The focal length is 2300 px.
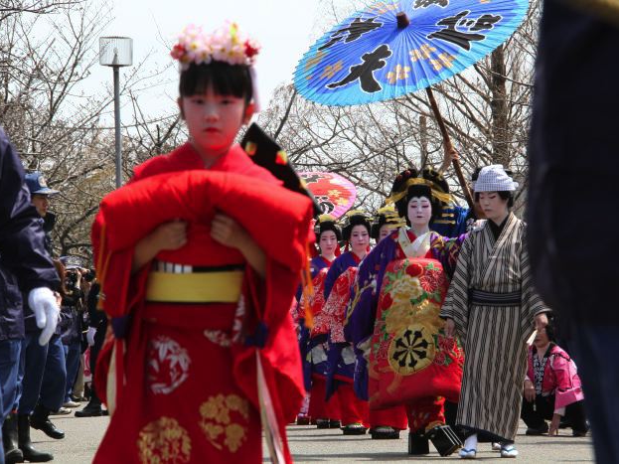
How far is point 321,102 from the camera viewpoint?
53.9 ft

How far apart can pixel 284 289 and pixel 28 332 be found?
9.12 meters

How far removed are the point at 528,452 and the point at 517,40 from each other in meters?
21.6

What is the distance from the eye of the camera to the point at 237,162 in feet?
26.8

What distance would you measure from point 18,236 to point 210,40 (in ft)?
3.27

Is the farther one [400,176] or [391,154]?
[391,154]

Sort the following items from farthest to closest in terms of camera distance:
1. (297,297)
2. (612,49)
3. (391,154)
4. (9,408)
(391,154)
(297,297)
(9,408)
(612,49)

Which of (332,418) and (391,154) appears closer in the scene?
(332,418)

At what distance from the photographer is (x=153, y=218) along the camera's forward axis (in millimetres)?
7718

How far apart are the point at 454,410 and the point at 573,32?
16164mm

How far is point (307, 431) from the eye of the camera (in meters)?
23.9

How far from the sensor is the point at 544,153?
3763 mm

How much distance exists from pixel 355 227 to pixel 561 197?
20536 mm

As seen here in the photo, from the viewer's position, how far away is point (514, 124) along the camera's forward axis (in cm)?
3906

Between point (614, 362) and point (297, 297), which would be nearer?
point (614, 362)

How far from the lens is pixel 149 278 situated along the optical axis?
26.0ft

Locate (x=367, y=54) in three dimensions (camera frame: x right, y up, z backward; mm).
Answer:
(419, 1292, -16734)

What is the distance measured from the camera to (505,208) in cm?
1733

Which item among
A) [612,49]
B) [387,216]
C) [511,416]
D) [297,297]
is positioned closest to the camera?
[612,49]

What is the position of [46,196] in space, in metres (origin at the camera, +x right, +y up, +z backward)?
(-1.92, 0.26, -16.80)

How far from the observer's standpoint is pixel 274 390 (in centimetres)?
778

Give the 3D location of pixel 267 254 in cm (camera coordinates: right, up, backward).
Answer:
(-14, -8, -778)

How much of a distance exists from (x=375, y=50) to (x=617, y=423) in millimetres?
13215
